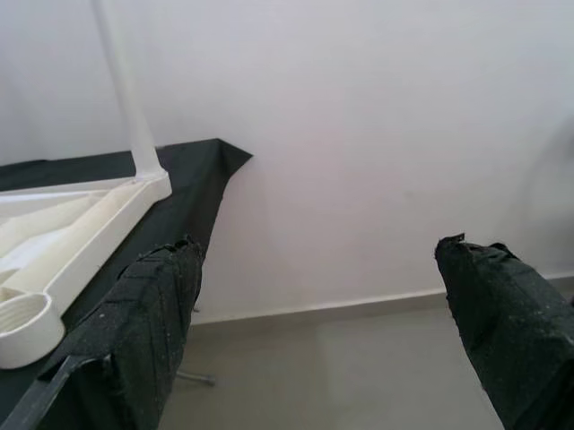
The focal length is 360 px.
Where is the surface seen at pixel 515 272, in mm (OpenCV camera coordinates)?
(47, 13, 76)

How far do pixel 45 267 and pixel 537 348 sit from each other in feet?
1.475

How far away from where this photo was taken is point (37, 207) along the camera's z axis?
58.2 cm

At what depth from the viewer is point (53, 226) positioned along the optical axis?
52.4 centimetres

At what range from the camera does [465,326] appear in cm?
8.6

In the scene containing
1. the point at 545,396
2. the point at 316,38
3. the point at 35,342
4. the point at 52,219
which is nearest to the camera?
the point at 545,396

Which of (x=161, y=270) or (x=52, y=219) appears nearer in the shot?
(x=161, y=270)

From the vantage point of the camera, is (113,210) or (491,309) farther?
(113,210)

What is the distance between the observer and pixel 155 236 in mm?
480

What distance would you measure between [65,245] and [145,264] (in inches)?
16.56

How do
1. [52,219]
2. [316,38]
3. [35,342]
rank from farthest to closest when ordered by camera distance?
[316,38] → [52,219] → [35,342]

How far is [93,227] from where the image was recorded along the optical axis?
1.578 ft

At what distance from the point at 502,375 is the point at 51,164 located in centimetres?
104.4

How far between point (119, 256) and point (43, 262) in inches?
3.08

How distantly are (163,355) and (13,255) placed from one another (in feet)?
1.626

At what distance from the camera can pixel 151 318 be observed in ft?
0.230

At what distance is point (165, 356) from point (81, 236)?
448 millimetres

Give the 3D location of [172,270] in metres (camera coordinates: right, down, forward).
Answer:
(-0.027, 0.013, 0.083)

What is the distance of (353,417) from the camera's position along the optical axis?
92.9 cm

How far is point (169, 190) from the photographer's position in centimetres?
60.1

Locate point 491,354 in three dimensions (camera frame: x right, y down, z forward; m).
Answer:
(0.042, 0.030, 0.076)

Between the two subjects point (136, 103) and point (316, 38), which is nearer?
point (136, 103)

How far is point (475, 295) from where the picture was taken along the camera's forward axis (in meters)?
0.082
